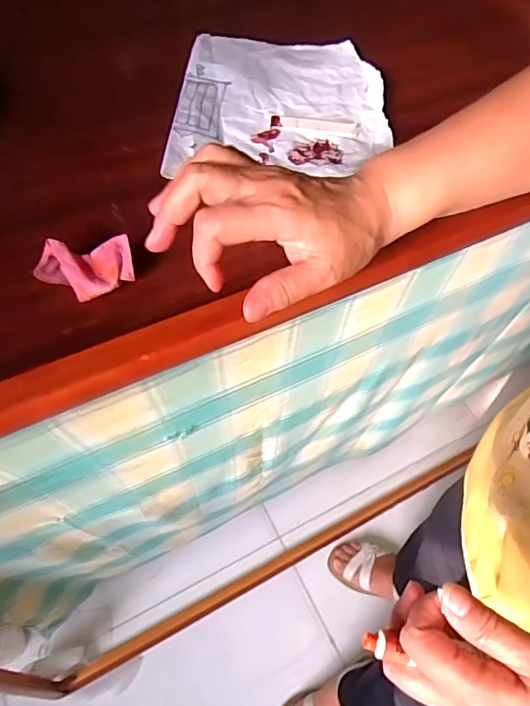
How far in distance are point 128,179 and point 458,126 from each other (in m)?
0.317

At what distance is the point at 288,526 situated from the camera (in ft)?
3.697

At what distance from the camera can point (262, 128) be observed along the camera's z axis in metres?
0.548

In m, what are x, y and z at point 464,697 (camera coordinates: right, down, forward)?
(0.107, 0.184, 0.262)

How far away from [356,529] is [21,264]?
952 mm

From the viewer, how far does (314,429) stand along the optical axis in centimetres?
78.6

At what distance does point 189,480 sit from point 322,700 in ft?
1.876

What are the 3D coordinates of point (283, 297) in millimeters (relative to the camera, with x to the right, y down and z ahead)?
(11, -33, 289)

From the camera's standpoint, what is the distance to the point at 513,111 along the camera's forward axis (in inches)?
11.79

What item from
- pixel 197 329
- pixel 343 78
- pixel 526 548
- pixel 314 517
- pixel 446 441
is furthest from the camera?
pixel 446 441

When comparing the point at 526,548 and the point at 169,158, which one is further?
the point at 169,158

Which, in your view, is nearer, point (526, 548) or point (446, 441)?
point (526, 548)

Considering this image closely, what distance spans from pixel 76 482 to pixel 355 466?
0.846 metres

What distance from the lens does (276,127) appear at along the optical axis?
1.802 feet

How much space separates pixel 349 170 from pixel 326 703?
936 mm

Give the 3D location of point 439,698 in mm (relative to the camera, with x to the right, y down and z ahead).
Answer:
(100, 197, 280)

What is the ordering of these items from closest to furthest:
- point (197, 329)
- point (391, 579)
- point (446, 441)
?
point (197, 329) → point (391, 579) → point (446, 441)

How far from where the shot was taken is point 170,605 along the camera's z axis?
3.356 feet

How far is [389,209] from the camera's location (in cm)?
30.7

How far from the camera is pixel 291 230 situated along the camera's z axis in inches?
11.28

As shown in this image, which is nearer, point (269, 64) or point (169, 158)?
point (169, 158)

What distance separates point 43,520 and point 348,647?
2.458 feet

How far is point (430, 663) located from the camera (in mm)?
277
